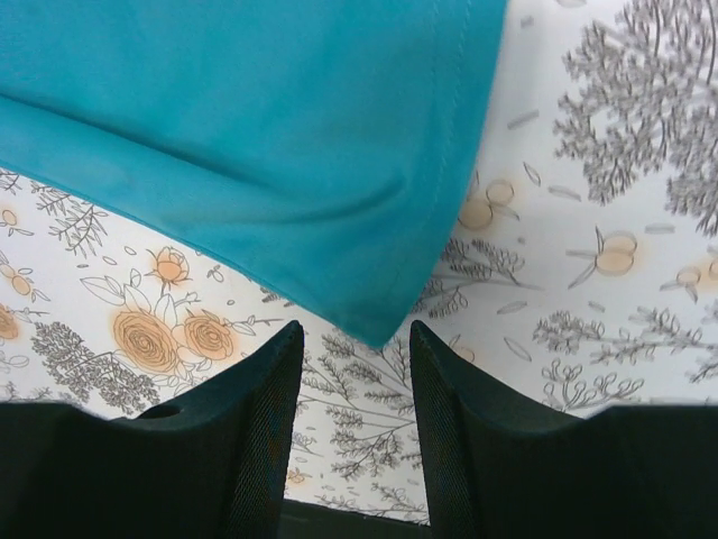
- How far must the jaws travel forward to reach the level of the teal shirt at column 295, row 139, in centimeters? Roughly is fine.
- 5 centimeters
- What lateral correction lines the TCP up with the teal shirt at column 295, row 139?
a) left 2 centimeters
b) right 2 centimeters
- a) left 2 centimeters
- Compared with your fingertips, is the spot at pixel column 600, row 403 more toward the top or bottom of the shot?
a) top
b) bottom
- b) bottom
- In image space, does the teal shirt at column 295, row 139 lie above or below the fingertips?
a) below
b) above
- b) above
